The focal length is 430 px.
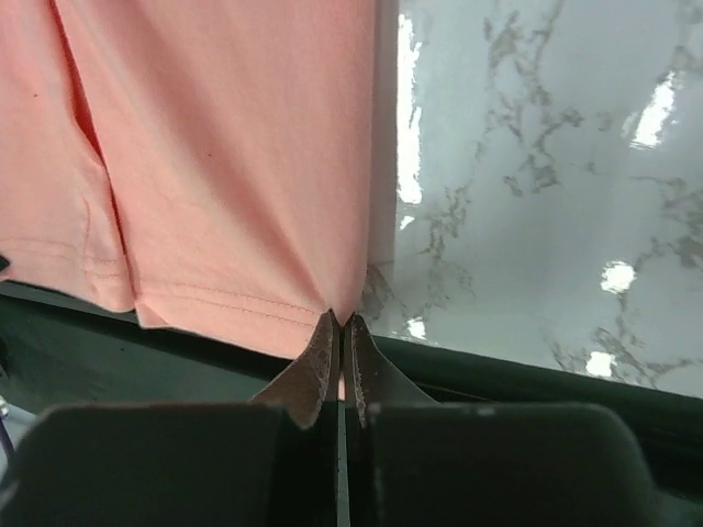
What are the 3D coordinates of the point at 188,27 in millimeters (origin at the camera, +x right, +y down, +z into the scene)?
(-48, -70, 126)

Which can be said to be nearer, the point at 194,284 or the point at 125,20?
the point at 125,20

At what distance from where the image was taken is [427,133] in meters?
0.114

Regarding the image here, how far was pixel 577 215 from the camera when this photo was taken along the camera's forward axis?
107mm

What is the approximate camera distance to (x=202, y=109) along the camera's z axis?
13.6 centimetres

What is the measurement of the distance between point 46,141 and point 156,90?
7.4 cm

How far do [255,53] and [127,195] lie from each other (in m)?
0.082

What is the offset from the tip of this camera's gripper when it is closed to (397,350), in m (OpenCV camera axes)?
(0.019, 0.010, 0.006)

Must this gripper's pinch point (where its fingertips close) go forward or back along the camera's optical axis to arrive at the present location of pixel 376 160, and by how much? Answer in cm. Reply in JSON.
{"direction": "back", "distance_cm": 2.5}

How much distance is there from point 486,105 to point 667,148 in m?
0.040

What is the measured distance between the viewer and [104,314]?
0.244 m

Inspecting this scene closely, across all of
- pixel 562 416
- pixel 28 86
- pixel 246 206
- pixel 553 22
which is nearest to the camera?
pixel 562 416

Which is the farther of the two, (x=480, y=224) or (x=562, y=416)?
(x=480, y=224)

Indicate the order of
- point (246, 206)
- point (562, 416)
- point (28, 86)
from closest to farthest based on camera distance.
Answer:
point (562, 416)
point (246, 206)
point (28, 86)

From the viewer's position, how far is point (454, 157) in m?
0.114

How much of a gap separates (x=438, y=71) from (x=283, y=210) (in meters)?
0.062

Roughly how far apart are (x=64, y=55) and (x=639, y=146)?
0.184m

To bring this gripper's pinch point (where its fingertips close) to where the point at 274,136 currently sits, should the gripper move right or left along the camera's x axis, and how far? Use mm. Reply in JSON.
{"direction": "left", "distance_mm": 21}

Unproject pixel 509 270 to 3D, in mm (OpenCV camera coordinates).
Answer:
(45, 2, 122)

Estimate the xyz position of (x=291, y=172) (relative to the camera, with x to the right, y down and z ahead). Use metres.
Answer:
(-0.018, -0.028, 0.131)

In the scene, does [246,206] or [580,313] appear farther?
[246,206]

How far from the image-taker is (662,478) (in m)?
0.133

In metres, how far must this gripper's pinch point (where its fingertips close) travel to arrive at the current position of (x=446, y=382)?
0.043

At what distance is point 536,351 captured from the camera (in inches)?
5.13

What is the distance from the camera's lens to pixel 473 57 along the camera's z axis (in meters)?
0.101

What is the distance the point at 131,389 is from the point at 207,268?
14.2cm

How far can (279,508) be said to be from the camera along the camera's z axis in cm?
3.9
